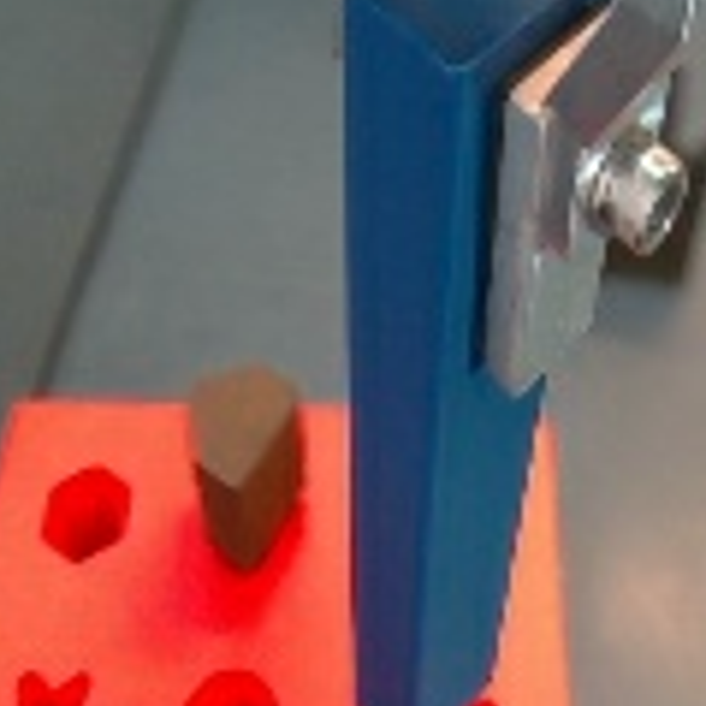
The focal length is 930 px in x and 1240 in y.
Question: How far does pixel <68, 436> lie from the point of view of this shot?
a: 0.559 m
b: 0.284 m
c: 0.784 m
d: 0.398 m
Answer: d: 0.398 m

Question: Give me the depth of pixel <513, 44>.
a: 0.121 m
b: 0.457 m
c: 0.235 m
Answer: a: 0.121 m

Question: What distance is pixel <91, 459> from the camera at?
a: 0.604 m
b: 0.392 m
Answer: b: 0.392 m

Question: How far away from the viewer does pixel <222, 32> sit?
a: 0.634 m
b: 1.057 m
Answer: a: 0.634 m

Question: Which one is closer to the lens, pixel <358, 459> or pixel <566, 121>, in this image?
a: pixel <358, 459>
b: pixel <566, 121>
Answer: b: pixel <566, 121>

